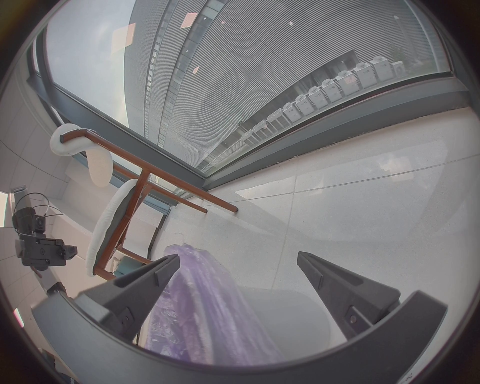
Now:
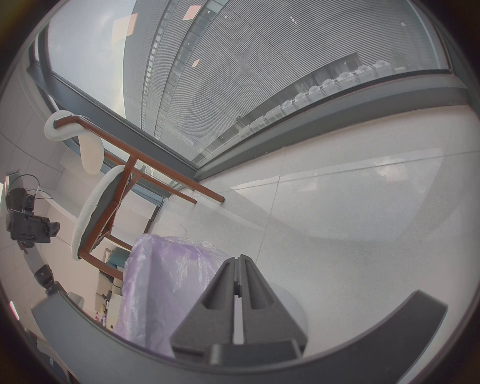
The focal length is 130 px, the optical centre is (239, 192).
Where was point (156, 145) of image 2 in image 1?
[163, 155]
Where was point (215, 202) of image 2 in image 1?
[228, 212]
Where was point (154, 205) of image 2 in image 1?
[161, 213]
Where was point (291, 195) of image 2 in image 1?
[308, 205]
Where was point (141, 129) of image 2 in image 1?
[144, 138]
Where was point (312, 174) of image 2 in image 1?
[327, 184]
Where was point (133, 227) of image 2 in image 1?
[141, 236]
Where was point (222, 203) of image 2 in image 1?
[236, 213]
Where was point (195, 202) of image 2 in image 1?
[206, 211]
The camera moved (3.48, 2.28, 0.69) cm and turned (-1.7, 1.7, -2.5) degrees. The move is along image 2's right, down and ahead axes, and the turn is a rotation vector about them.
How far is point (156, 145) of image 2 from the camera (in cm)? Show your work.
Same point in image 1: (163, 155)
Lens distortion: too large to triangulate
Estimated depth ≈ 78.4 cm
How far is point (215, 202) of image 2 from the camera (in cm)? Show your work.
Same point in image 1: (228, 212)
Lens distortion: small
Corrected for the turn = (228, 212) rotated by (1.7, -1.7, 2.5) degrees = (223, 208)
Disparity in x = 223 − 215 = 8 px, too small to triangulate
Estimated depth ≈ 58.3 cm
